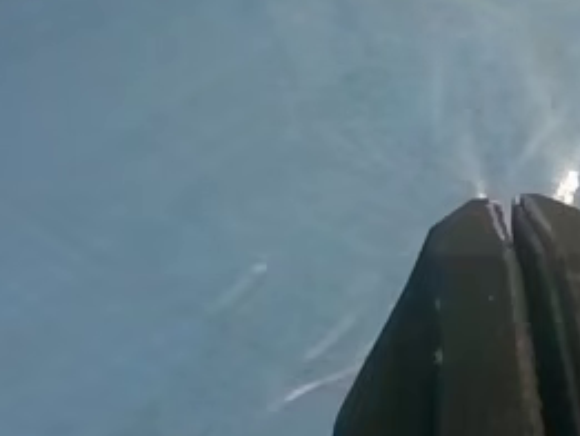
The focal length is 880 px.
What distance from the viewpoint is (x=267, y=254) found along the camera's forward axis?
24.6cm

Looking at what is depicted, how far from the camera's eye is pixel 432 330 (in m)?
0.073

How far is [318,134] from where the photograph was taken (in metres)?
0.289

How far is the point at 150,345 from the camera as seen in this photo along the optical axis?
220 millimetres

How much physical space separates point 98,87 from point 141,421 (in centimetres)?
13.3

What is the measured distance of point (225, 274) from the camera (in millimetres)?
239

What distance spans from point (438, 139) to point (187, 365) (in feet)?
0.401

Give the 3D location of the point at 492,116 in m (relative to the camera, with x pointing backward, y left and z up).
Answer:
(-0.305, -0.072, 0.036)

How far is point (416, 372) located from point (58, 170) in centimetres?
21.1

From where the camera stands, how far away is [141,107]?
293 mm

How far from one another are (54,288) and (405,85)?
0.480ft

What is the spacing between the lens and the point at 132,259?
24.1cm

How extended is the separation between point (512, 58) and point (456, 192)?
0.091 meters

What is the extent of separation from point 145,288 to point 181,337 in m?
0.019

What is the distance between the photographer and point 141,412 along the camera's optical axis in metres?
0.206

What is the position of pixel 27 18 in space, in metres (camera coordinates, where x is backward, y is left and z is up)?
(-0.327, 0.093, 0.072)

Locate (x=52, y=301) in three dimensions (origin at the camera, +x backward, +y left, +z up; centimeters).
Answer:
(-22.8, 5.7, -2.0)

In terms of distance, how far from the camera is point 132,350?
0.218 meters
